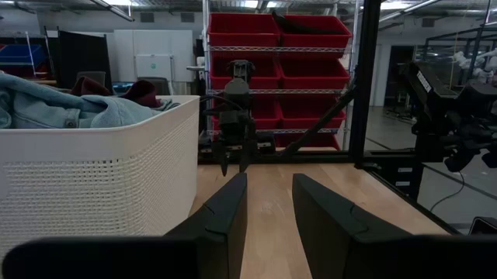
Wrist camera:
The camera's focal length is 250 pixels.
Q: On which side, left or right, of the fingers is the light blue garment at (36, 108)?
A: From what I can see, left.
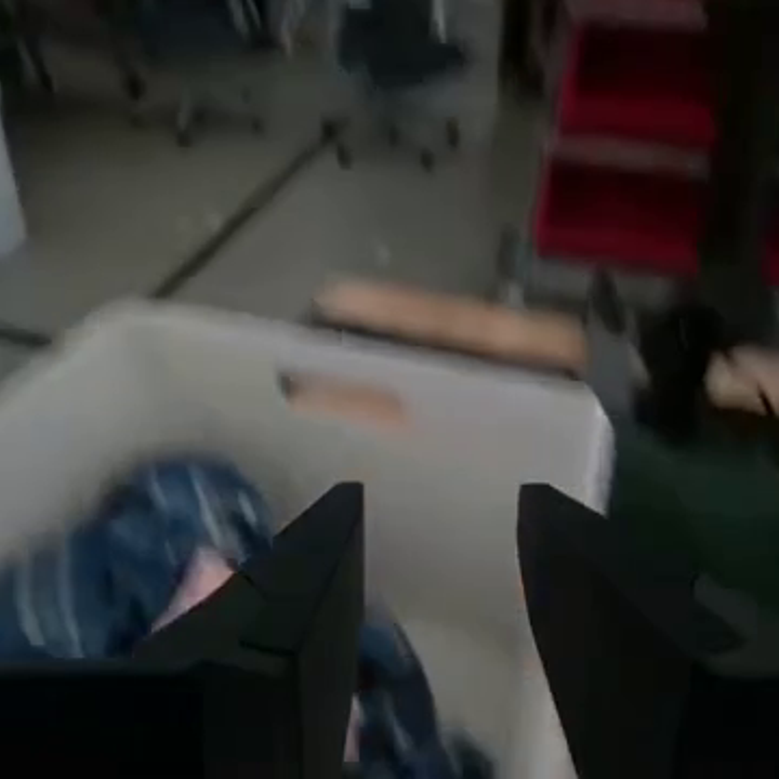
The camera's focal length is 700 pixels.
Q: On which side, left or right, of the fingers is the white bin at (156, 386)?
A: From what I can see, left.
